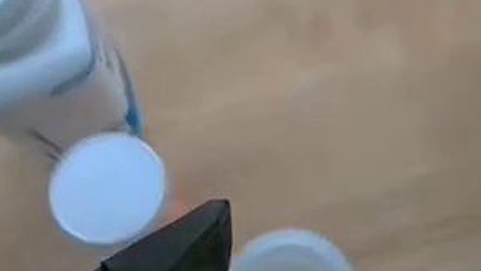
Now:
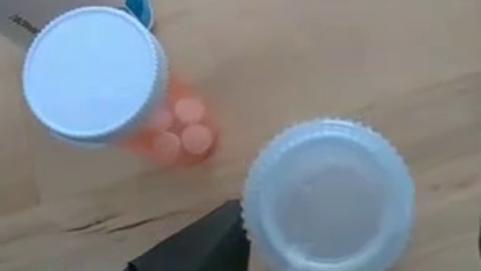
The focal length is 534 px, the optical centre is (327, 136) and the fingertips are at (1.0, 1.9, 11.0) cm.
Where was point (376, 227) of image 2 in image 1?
out of view
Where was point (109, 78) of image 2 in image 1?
[124, 193]
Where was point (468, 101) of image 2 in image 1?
[411, 204]
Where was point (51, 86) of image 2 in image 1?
[75, 199]
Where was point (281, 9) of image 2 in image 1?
[255, 122]
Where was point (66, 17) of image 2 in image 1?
[90, 141]
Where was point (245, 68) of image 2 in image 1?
[223, 173]
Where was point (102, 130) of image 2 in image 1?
[114, 238]
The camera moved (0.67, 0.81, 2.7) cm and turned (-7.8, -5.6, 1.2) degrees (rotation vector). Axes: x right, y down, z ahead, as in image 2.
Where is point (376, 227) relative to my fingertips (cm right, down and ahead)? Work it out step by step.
Match in image 1: out of view, so can't triangulate
Depth ≈ 10.8 cm
Right of the camera = (x − centre x) × depth ÷ focal length = (376 − 327) × 10.8 ÷ 534 = 1.0 cm
Down from the camera = (y − centre y) × depth ÷ focal length = (227 − 136) × 10.8 ÷ 534 = 1.8 cm
Offset = (right, down, depth) − fingertips = (1.0, 1.8, 10.8) − (1.0, 1.9, 11.0) = (0.0, -0.1, -0.2) cm
Would the fingertips close on that exact spot? yes
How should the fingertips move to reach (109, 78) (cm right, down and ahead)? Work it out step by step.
Match in image 1: (124, 193)
Lens distortion: small
Corrected for the turn = (124, 193) rotated by (7.8, 5.6, -1.2) degrees = (183, 123)
Parallax in x = 183 − 109 = 74 px
Pixels from centre = 183 − 327 = -144 px
Depth = (focal length × move right − pixels from centre × move ahead) ÷ parallax = (534 × 0.67 − (-144) × 2.7) ÷ 74 = (357.78 − (-388.8)) ÷ 74 = 746.58 ÷ 74 = 10.1 cm
Right of the camera = (x − centre x) × depth ÷ focal length = (109 − 327) × 10.1 ÷ 534 = -4.1 cm
Down from the camera = (y − centre y) × depth ÷ focal length = (78 − 136) × 10.1 ÷ 534 = -1.1 cm
Offset = (right, down, depth) − fingertips = (-4.1, -1.1, 10.1) − (1.0, 1.9, 11.0) = (-5.1, -3.0, -0.9) cm
Would the fingertips close on that exact spot? no
